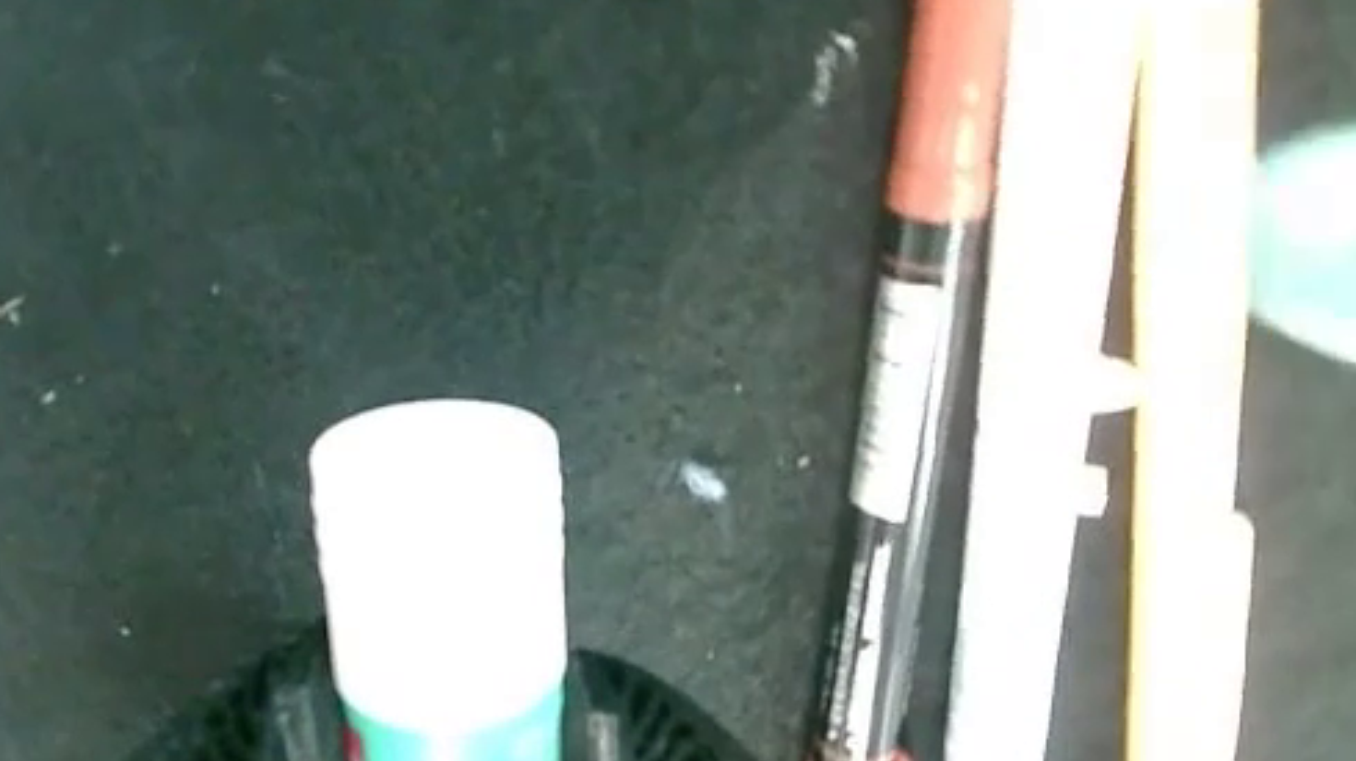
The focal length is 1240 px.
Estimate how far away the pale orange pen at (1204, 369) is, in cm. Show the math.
True span ≈ 1.2 cm
Opposite edges: (1135, 369), (1243, 369)
Apparent span = 1243 - 1135 = 108 px
Depth = focal length · true span / apparent span = 1240 · 1.2 / 108 = 13.8 cm
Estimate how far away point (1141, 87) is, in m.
0.136
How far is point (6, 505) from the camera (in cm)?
16.5
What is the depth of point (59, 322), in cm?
15.5
